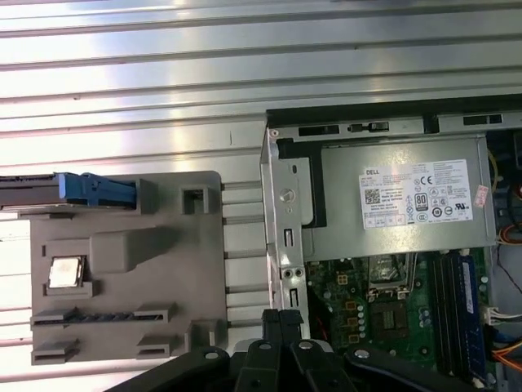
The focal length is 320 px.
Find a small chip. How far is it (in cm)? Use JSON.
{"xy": [66, 272], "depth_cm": 35.3}
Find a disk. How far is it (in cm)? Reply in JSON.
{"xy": [70, 189], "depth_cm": 21.3}
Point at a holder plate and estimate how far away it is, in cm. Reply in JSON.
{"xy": [130, 245], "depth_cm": 23.5}
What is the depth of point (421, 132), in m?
0.214
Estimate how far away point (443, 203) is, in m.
0.222
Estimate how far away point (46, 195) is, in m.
0.219
